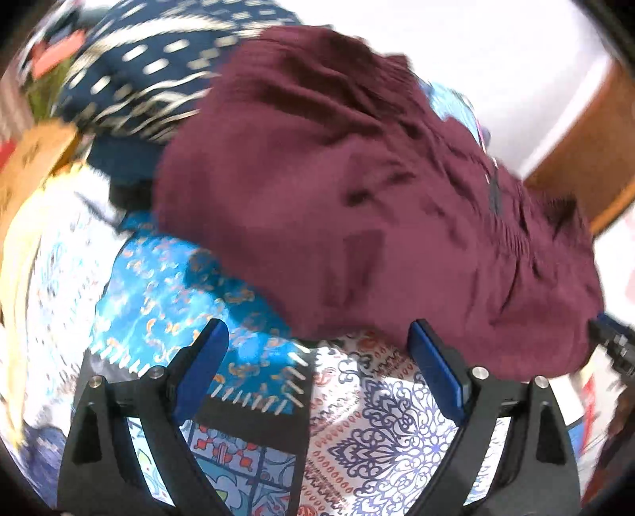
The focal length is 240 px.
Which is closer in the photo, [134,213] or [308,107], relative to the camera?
[308,107]

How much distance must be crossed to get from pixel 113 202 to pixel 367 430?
1.101ft

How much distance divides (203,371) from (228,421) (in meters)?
0.078

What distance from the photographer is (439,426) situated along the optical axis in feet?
0.400

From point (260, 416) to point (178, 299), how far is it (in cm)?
12.4

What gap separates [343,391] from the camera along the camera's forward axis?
13.8 cm

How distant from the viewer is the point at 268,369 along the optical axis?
14.7 cm

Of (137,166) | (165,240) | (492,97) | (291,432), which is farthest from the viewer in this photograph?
(492,97)

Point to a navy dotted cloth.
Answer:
[139, 79]

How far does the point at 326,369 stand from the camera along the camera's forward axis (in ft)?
0.481

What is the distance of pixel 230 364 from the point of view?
5.87 inches

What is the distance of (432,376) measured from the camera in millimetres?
77

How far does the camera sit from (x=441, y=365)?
0.071 m

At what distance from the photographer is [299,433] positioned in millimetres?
119

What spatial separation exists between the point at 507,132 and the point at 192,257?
2.065 metres

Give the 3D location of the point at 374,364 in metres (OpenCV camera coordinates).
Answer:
(0.037, 0.072, 0.149)

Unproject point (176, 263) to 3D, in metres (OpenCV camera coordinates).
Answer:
(-0.137, 0.007, 0.205)

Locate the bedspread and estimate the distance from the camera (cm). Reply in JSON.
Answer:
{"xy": [381, 429], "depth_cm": 12.3}

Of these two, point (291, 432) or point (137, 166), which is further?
point (137, 166)
